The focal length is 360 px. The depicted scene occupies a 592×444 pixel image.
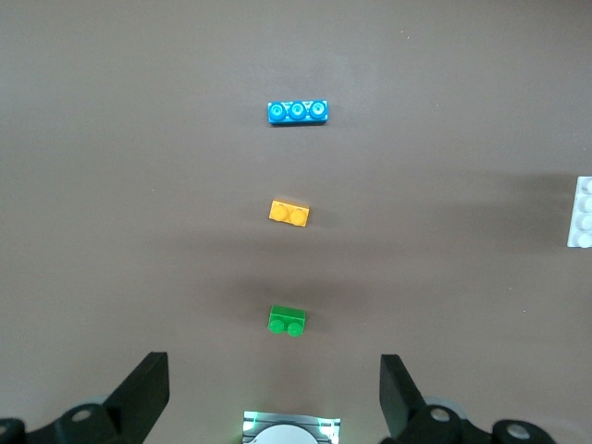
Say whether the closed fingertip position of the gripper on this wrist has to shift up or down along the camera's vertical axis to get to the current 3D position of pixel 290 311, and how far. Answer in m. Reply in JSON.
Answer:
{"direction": "down", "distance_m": 0.094}

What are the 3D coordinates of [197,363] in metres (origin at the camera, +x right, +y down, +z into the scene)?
(-0.199, 0.269, 0.701)

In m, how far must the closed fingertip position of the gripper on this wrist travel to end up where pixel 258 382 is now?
0.603

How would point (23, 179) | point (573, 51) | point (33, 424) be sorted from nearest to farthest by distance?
point (573, 51) → point (23, 179) → point (33, 424)

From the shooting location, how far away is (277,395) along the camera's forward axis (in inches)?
28.15

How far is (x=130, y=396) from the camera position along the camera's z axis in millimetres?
116

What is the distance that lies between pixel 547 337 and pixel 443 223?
31.2 centimetres

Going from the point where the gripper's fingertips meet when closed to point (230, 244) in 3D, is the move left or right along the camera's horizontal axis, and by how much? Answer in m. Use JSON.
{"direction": "left", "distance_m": 0.113}

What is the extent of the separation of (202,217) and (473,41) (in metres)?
0.538

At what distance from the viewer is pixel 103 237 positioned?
0.648 meters

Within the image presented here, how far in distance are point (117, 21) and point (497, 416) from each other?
3.307ft

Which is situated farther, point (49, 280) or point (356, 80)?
point (49, 280)

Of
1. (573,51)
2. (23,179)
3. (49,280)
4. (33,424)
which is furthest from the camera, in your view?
(33,424)

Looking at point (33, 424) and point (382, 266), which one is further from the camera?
point (33, 424)

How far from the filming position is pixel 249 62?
0.582 metres

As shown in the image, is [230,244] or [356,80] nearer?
[356,80]

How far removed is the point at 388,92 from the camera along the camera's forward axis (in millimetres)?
590

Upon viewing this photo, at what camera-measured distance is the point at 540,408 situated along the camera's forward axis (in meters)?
0.714

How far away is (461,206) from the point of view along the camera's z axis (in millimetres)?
629

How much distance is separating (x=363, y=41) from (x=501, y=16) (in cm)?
22.0

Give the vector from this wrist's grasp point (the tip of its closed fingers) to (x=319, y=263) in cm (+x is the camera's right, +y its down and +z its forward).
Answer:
(4.8, 0.5, 49.0)

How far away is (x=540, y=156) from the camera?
2.000 ft

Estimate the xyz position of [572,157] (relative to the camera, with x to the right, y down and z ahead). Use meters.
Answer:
(0.469, -0.117, 0.609)

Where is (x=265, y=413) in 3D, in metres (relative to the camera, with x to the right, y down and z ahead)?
(-0.069, 0.380, 0.724)

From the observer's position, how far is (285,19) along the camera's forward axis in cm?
56.8

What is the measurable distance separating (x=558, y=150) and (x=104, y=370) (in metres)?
0.933

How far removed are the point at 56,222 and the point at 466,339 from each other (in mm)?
792
